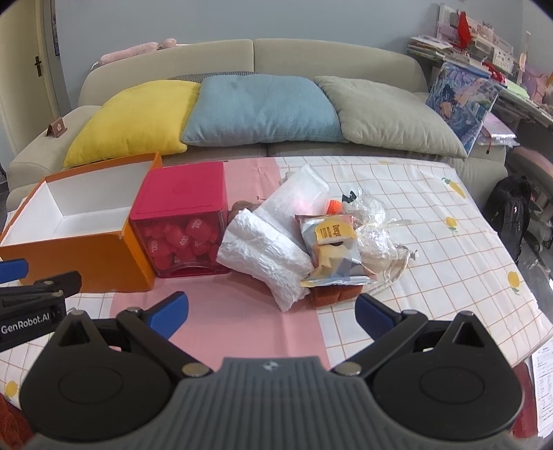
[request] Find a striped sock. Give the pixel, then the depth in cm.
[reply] There isn't a striped sock in this view.
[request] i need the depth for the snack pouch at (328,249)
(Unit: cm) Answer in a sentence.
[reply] From the lens, the snack pouch at (328,249) is about 29.2 cm away.
